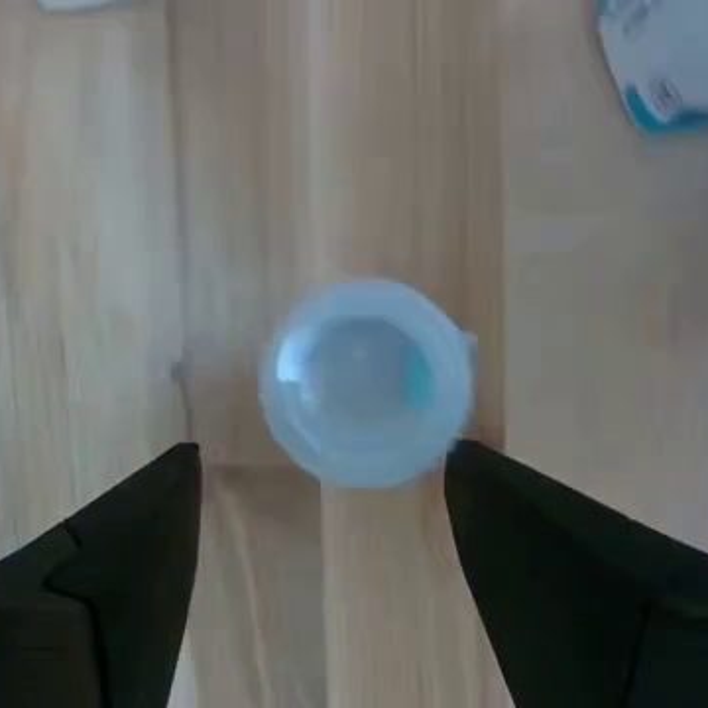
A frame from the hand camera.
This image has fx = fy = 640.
What forward advance puts the fingertips level with the white bottle located at (x=705, y=56)? A rough figure will do. Tell me briefly. Answer: Something like 1 inch.
For the white bottle located at (x=705, y=56), give the up-or-down offset from the gripper's boresight in the wrist image. A rough figure will do. Tell me briefly. Answer: Roughly 3 inches up.
L/R offset to the white bottle located at (x=705, y=56) from the tips? A rough figure will do. Tell me briefly. Answer: 3 inches to the right, approximately.
